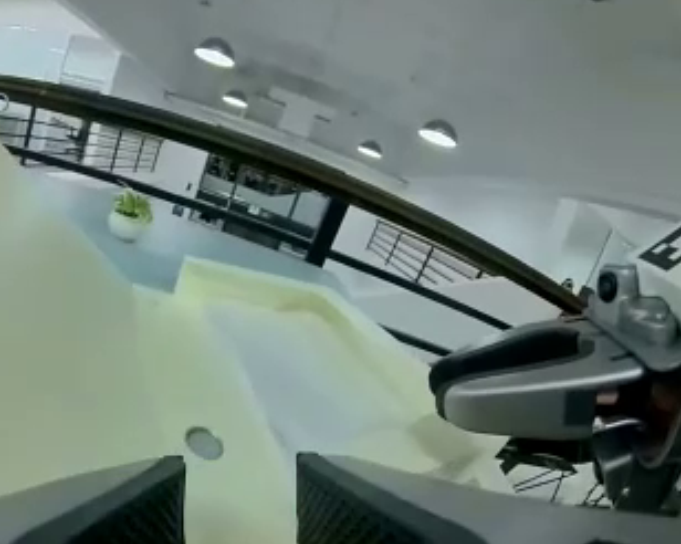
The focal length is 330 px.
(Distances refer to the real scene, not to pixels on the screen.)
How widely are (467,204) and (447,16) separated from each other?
10.269 feet

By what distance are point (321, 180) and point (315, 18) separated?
13.993 feet

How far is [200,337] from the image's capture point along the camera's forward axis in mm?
313

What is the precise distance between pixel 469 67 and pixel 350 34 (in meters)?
1.572

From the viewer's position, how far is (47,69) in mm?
3589

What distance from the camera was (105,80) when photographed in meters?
4.154

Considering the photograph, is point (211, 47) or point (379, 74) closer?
point (211, 47)

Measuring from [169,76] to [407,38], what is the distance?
14.915 feet

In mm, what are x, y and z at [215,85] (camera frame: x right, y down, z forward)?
(-2304, -3842, 5921)

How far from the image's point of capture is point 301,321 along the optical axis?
470mm

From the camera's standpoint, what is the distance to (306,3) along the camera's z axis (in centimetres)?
364.0

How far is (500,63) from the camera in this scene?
11.945ft

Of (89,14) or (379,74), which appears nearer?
(89,14)

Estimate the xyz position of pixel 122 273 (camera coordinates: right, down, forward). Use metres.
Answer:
(-0.281, -0.001, 0.371)

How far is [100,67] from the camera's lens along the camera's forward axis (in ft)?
13.325

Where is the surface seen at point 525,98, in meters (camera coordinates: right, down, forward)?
(2.437, -2.165, 4.019)

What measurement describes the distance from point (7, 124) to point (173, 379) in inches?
202.06

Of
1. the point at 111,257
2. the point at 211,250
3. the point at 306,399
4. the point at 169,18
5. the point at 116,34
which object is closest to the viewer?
the point at 306,399

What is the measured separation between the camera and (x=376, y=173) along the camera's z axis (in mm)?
7746

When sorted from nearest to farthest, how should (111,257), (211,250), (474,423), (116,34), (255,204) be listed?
(474,423)
(111,257)
(211,250)
(116,34)
(255,204)

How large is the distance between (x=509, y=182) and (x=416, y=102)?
185.1 cm

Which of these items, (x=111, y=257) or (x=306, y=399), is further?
(x=111, y=257)

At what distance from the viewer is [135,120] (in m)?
0.794
